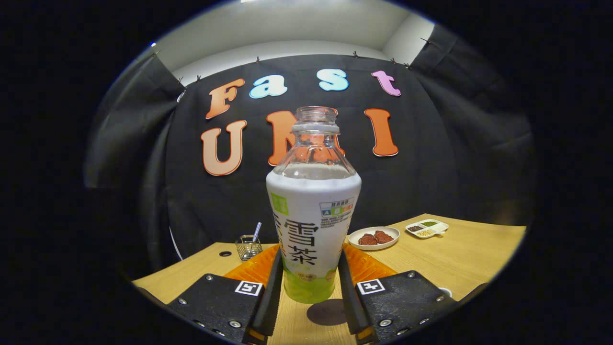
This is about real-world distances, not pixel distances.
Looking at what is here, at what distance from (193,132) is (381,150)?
1.019 meters

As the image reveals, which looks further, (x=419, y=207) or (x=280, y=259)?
(x=419, y=207)

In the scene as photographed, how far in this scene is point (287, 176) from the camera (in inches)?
3.16

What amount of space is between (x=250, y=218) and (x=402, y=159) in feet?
2.629

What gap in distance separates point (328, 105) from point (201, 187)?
795 millimetres

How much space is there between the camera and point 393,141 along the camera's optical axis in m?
0.700

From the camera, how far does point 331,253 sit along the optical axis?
95mm

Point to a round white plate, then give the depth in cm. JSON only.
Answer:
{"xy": [373, 237], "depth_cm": 48.5}

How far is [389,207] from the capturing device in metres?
0.666

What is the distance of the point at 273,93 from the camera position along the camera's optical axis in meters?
0.717

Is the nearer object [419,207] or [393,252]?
[393,252]

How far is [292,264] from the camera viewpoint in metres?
0.101

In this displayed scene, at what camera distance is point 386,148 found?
69.0 centimetres

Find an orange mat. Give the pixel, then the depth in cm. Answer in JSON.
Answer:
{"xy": [369, 269], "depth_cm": 8.8}

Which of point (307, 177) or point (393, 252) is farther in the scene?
point (393, 252)

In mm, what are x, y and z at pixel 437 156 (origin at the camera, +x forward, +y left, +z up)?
(712, -769, 155)

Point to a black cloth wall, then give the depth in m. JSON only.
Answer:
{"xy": [430, 157], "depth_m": 0.708}

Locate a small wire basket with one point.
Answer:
(248, 247)

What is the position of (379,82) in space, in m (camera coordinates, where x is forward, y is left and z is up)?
(0.764, -0.443, 0.721)

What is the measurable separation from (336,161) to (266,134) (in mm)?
667

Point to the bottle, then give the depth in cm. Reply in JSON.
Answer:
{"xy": [313, 224], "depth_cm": 8.2}

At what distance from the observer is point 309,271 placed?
9.8 cm

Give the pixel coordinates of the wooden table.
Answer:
[459, 258]
